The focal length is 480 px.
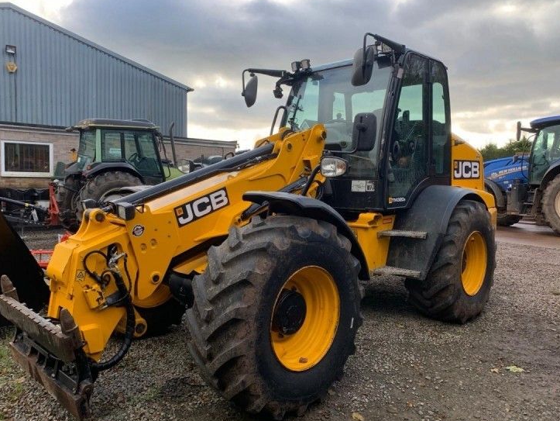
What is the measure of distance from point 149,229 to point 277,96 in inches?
106

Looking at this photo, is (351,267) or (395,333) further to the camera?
(395,333)

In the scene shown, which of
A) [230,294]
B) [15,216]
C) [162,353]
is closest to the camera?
[230,294]

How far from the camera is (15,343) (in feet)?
10.1

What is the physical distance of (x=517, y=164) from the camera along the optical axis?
1329 cm

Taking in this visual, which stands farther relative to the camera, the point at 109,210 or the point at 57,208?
the point at 57,208

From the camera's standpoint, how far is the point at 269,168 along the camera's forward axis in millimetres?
3903

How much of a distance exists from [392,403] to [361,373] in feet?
1.45

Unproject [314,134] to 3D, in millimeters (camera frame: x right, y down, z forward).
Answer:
(290, -648, 4126)

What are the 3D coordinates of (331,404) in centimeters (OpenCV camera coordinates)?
(34, 129, 320)

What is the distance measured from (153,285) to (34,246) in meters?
7.01

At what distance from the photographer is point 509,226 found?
45.4 ft

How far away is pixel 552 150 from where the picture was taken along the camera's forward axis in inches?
478

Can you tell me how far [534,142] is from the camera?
1238 centimetres

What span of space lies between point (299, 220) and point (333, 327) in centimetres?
77

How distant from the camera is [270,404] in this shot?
2.79 m

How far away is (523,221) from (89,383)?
15.4 m

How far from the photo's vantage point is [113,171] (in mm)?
10195

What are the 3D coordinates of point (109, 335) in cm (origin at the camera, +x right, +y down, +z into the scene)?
(-107, 78, 299)

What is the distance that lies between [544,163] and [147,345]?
454 inches

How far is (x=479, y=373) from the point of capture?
12.3ft

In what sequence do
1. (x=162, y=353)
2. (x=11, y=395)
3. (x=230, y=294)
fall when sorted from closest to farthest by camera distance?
1. (x=230, y=294)
2. (x=11, y=395)
3. (x=162, y=353)

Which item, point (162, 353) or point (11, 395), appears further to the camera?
point (162, 353)
